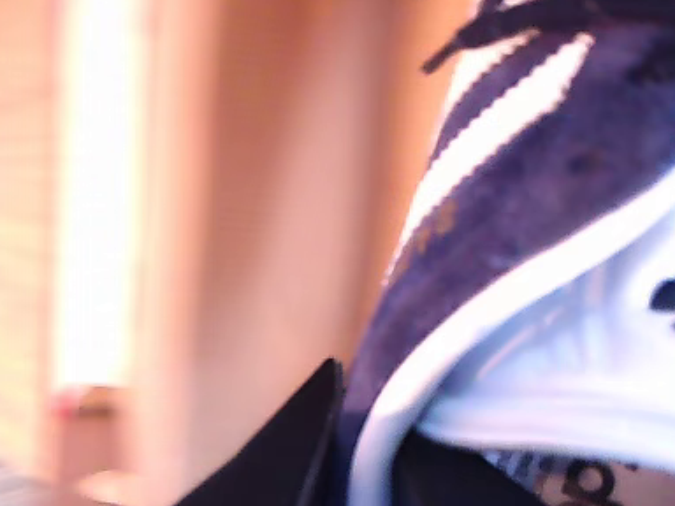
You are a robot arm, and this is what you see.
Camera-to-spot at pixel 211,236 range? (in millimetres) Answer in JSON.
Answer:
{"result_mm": 321}
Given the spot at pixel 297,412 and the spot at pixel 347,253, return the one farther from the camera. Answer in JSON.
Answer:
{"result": "spot at pixel 347,253"}
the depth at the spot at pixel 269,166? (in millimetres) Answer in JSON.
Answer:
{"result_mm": 331}
